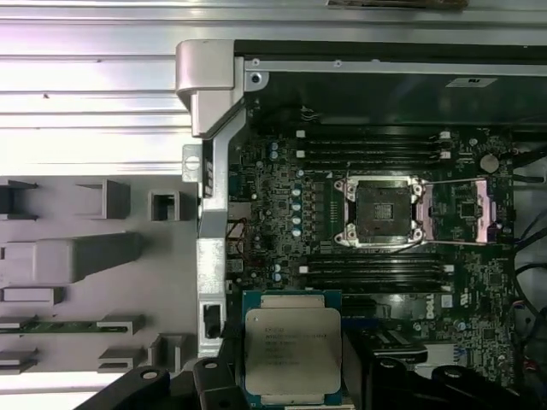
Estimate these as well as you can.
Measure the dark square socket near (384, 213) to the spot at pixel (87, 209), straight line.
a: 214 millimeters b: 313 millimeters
b: 313 millimeters
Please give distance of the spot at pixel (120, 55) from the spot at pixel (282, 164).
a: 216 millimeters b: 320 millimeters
a: 216 millimeters
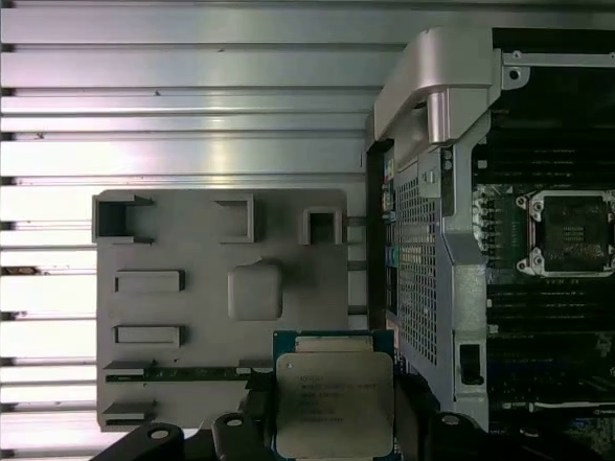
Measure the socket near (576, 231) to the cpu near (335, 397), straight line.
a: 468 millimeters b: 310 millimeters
b: 310 millimeters
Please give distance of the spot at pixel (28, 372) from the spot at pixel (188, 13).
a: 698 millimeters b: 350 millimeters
b: 350 millimeters
